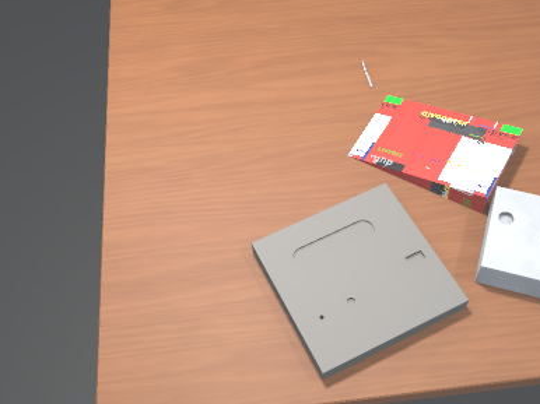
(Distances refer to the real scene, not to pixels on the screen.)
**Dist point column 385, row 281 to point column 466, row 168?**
213 millimetres

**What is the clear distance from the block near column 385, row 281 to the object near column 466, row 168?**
33 millimetres

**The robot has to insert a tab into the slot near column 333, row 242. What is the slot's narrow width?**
29 millimetres

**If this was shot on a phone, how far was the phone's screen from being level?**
33°

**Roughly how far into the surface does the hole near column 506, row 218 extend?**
8 millimetres

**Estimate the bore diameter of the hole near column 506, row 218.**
20 millimetres

